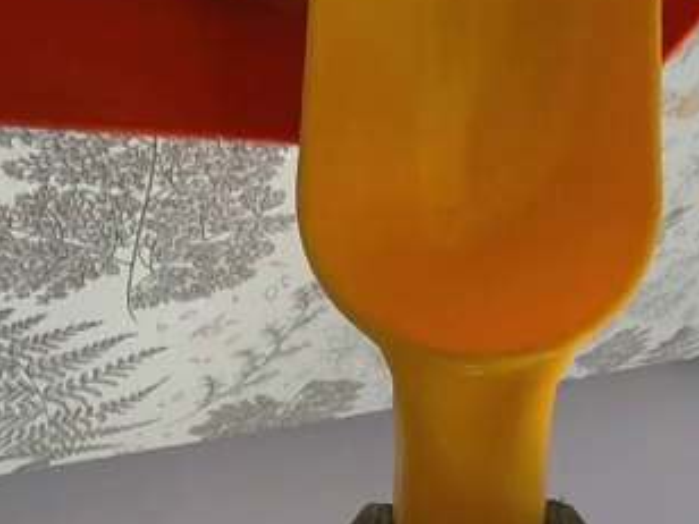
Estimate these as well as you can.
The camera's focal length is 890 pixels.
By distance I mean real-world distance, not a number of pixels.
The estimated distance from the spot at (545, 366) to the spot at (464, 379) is 1.1 cm.
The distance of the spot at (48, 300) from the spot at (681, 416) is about 48.1 cm.
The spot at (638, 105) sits 11.3 cm from the camera.
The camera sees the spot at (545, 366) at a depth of 11.1 cm.
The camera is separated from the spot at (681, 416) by 64.2 cm.
